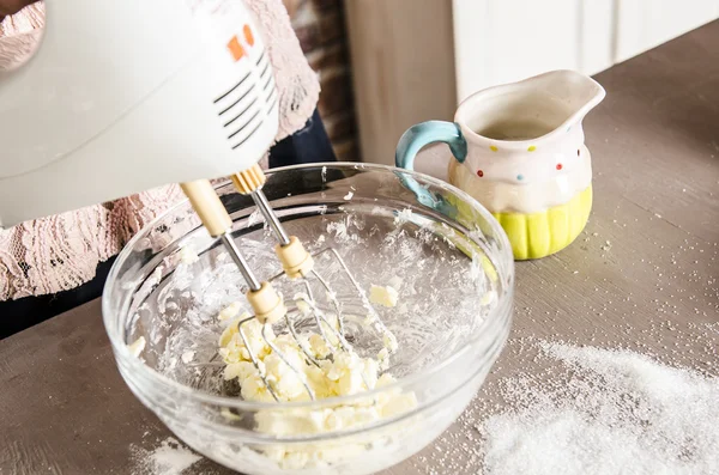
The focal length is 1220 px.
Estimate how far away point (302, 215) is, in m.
0.828
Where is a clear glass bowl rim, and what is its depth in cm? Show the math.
Location: (325, 402)
Endpoints: (113, 345), (512, 262)
Apparent size = √((512 − 113)² + (345 − 262)²) = 408 px
Real size ≈ 22.5 cm
Distance from the camera = focal length × real size / apparent size = 1220 × 22.5 / 408 = 67.3 cm
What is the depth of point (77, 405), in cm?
76.1
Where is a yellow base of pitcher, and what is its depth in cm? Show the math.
Location: (547, 227)
Endpoints: (509, 242), (591, 208)
Apparent size = √((591 − 509)² + (242 − 208)²) = 89 px
Real size ≈ 5.8 cm
Distance from the camera = focal length × real size / apparent size = 1220 × 5.8 / 89 = 79.5 cm
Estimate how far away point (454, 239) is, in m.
0.791
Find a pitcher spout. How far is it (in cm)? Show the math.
Location: (530, 108)
Endpoints: (458, 122), (603, 90)
Apparent size = √((603 − 458)² + (122 − 90)²) = 148 px
Real size ≈ 10.2 cm
Distance from the camera = focal length × real size / apparent size = 1220 × 10.2 / 148 = 84.1 cm
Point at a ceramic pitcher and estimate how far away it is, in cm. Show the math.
Location: (520, 157)
Endpoints: (472, 95), (580, 231)
Apparent size = √((580 − 472)² + (231 − 95)²) = 174 px
Real size ≈ 11.4 cm
Distance from the camera = focal length × real size / apparent size = 1220 × 11.4 / 174 = 79.9 cm
